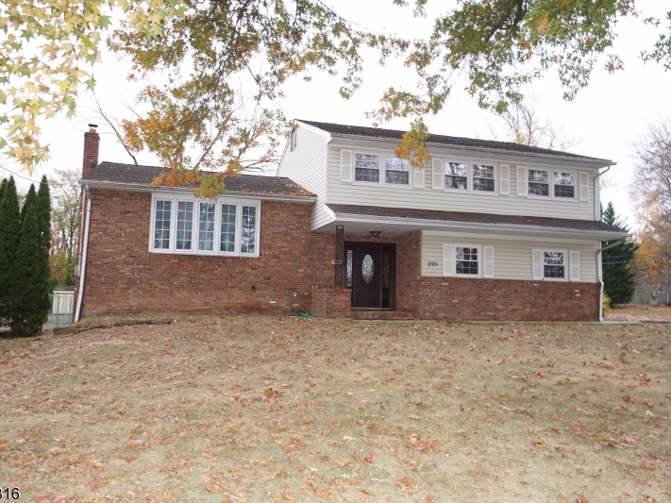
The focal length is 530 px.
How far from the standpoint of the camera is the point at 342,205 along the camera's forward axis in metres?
15.7

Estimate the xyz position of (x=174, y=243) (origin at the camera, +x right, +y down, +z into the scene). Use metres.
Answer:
(-4.60, -0.22, 15.19)

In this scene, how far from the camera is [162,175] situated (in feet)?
44.8

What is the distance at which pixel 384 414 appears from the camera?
6591mm

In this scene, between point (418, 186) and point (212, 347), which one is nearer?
point (212, 347)

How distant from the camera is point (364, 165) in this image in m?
16.4

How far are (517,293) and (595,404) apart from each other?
392 inches

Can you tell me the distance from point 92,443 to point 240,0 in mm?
7767

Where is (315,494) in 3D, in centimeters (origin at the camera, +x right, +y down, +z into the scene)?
(-17, 207, 454)

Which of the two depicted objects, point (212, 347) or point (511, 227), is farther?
point (511, 227)

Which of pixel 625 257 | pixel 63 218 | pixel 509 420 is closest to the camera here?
pixel 509 420

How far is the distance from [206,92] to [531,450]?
852cm

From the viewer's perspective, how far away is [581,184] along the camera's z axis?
18.4 meters

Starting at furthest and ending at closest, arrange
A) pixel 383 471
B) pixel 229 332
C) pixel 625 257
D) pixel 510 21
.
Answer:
1. pixel 625 257
2. pixel 229 332
3. pixel 510 21
4. pixel 383 471

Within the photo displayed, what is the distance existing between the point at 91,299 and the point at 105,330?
8.19 feet

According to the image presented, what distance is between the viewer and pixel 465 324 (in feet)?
49.6

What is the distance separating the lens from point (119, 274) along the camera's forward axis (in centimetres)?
1475

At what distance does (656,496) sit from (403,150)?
721 cm

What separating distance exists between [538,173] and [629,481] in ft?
47.1

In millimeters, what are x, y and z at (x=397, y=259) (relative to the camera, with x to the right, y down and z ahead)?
(2055, 280, 17599)

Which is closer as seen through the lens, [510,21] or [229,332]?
[510,21]

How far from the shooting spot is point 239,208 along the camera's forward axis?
15930mm

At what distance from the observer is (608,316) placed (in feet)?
76.4
